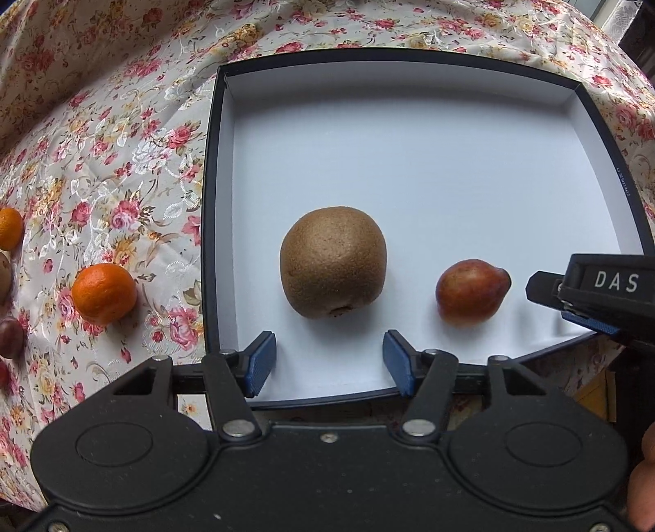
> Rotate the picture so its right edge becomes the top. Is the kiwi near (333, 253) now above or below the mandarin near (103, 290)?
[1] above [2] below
1
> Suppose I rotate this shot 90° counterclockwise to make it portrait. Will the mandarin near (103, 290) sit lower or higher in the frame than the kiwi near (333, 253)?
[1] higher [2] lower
2
